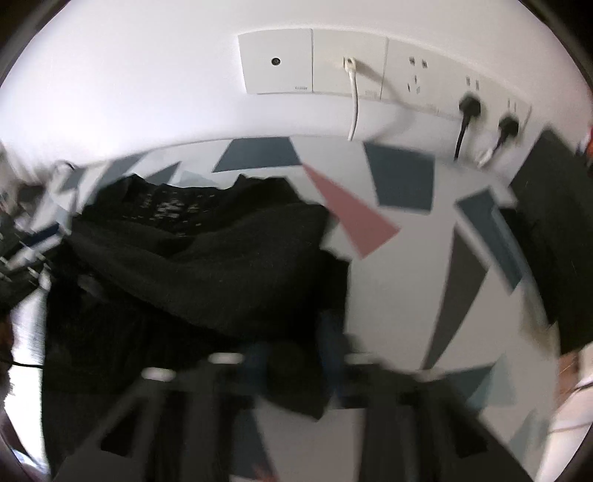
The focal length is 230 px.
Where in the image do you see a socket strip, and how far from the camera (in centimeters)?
(370, 71), 19.0 centimeters

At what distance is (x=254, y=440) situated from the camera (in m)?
0.113

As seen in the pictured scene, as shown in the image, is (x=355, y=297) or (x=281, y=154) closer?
(x=355, y=297)

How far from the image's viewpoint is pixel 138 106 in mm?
236

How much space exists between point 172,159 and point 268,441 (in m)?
0.338

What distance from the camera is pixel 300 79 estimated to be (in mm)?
213

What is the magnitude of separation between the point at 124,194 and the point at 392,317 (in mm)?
316

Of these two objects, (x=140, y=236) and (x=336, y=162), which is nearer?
(x=140, y=236)

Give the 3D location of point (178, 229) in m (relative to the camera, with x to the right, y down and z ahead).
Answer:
(-0.108, -0.023, 0.194)

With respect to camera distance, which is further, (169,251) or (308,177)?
(308,177)

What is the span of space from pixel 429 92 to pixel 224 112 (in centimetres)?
26.8

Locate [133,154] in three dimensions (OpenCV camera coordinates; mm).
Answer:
(-285, -176, 303)

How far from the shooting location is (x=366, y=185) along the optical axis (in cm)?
22.1

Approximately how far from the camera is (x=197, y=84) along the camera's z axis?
0.720 ft

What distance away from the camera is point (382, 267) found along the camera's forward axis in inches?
6.83

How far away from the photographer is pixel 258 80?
0.708 feet

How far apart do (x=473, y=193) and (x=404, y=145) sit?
11.4 centimetres

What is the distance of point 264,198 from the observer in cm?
20.5
